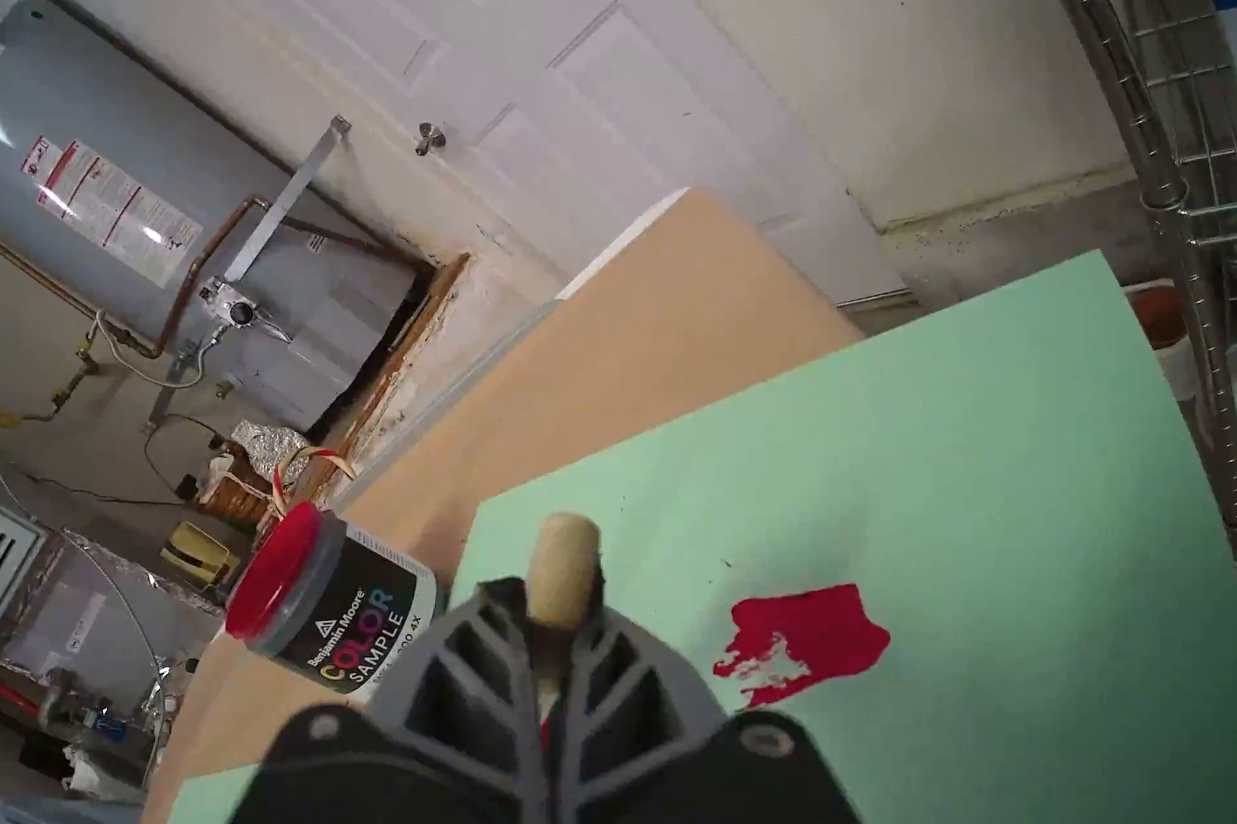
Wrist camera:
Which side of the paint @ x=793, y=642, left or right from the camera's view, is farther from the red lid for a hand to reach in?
Right.
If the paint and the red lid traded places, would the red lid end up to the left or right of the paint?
Right.
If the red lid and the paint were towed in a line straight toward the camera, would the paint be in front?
Yes.
